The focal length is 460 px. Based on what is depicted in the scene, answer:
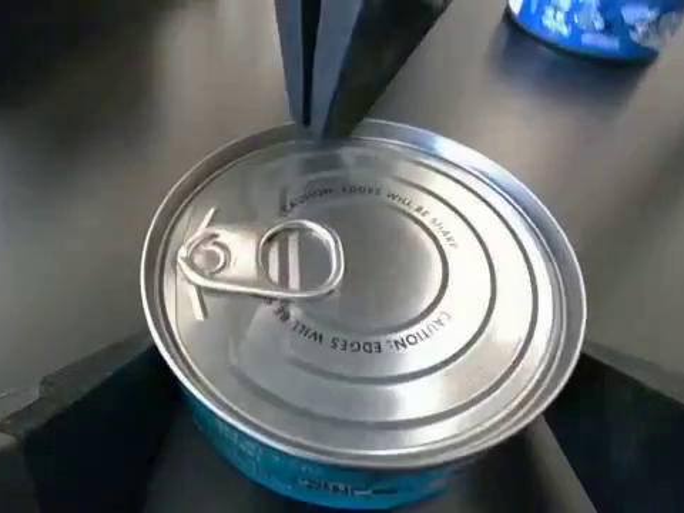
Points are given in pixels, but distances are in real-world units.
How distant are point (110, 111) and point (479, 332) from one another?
0.156m

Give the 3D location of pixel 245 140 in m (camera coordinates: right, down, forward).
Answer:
(-0.022, -0.026, 0.102)

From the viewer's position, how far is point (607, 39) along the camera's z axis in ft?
0.735

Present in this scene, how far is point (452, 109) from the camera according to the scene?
0.196m

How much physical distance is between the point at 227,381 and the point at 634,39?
0.246 metres

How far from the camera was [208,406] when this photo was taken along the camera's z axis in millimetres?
70

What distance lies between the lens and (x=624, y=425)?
0.080 meters

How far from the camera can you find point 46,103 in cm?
16.7

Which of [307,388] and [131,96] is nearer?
[307,388]

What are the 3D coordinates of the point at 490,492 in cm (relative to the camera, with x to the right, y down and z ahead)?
(3.2, 5.2, 10.2)

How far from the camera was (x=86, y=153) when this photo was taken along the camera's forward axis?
0.501 feet

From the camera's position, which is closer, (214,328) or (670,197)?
(214,328)

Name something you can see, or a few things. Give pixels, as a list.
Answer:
- silver pull-ring lid (365,298)

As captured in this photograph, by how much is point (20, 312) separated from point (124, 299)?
2.6 cm

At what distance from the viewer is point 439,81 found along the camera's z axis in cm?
20.8

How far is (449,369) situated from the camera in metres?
0.078

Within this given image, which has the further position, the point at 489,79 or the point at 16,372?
the point at 489,79
